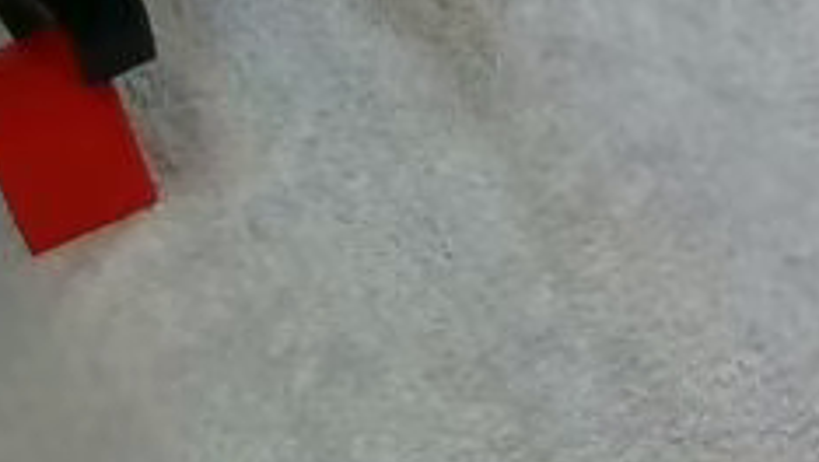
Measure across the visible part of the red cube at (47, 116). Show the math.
Real size ≈ 5.6 cm
Opposite edges: (16, 44), (96, 230)
Size in the image = sqrt((96 - 16)^2 + (230 - 44)^2) = 202 px
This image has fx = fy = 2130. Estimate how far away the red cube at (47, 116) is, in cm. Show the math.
Depth = focal length * real size / size in the image = 2130 * 5.6 / 202 = 59.0 cm
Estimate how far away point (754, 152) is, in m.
0.554
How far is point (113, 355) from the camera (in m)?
0.559
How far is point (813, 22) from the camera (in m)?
0.576
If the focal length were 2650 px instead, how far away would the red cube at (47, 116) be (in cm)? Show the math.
Depth = focal length * real size / size in the image = 2650 * 5.6 / 202 = 73.5 cm
